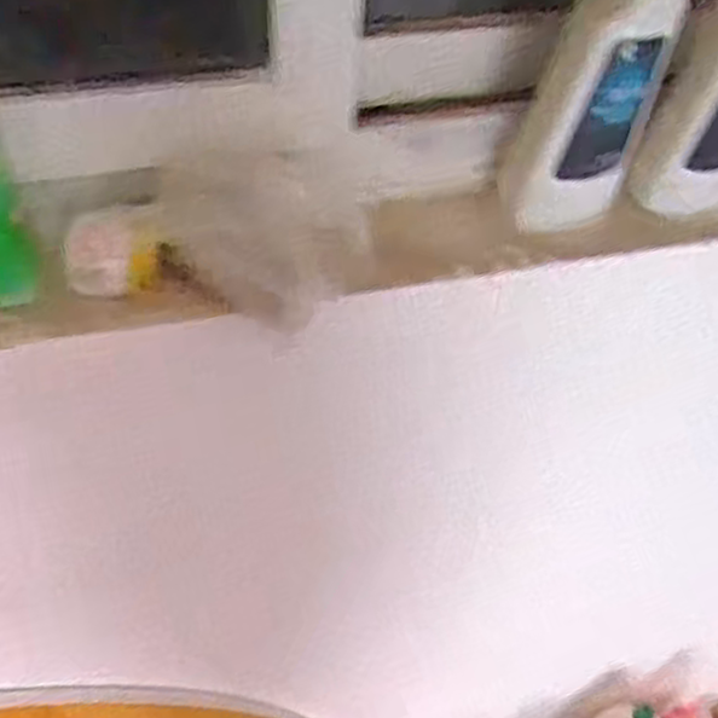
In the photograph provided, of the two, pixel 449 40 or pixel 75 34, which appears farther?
pixel 449 40

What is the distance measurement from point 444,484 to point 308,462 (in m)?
0.209

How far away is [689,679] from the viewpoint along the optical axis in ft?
4.087

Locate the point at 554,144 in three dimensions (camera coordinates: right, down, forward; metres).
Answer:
(0.127, -0.138, 0.595)

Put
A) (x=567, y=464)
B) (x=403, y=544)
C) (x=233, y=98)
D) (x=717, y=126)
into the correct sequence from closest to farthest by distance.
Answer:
(x=233, y=98), (x=717, y=126), (x=567, y=464), (x=403, y=544)

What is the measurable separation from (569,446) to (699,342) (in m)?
0.262

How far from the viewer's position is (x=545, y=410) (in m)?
1.279

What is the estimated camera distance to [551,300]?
49.96 inches

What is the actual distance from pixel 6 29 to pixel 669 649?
1.121 meters

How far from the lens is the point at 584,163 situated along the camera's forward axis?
0.606 meters

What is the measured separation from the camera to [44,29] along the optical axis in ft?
1.838

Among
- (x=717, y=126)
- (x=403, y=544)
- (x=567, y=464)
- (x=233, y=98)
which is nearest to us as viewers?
(x=233, y=98)

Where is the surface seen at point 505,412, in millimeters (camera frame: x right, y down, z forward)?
(215, 79, 1318)

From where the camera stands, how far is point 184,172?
54.6 centimetres

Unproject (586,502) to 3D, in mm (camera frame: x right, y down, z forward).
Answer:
(320, 201, 1260)

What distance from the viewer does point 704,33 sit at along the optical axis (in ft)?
1.927

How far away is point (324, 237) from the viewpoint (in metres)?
0.547

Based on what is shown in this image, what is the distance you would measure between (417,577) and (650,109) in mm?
939

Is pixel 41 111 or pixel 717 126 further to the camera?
pixel 717 126

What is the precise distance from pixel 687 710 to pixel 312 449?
2.168 ft

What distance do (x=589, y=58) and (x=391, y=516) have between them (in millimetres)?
955

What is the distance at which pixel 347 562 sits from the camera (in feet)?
4.611
